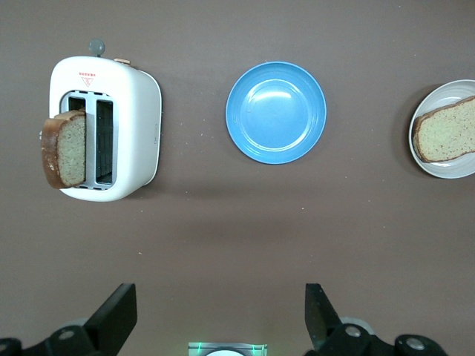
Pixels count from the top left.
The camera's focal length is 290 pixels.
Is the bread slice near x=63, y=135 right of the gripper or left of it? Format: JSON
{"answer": "left"}
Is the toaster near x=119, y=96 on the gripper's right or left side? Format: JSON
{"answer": "left"}
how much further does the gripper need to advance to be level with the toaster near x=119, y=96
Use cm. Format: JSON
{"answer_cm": 27.6}
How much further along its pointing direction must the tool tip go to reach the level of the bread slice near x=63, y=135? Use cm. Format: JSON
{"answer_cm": 22.6}
